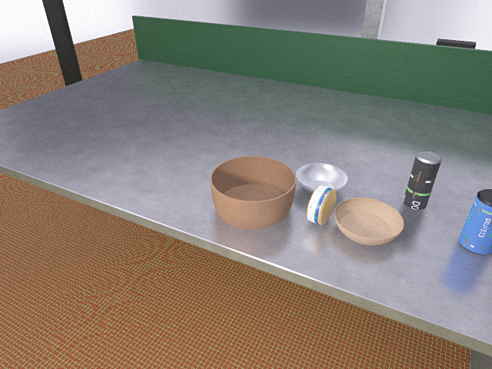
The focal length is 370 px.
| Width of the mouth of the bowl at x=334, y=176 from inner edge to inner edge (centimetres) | 13 centimetres |
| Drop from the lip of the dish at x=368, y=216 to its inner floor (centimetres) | 3 centimetres |
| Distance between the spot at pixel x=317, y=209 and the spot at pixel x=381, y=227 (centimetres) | 16 centimetres |
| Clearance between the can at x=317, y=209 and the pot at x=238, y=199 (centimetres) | 4 centimetres |
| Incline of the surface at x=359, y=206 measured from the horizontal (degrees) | 58 deg |
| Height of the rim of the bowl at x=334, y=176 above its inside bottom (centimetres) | 4 centimetres |
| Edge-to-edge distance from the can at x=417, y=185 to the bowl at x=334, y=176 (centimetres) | 14 centimetres |
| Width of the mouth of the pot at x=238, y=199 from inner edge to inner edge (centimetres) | 19 centimetres |
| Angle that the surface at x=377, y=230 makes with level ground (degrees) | 0 deg |
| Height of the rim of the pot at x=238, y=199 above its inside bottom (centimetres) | 8 centimetres |
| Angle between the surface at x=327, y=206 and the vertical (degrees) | 1 deg |
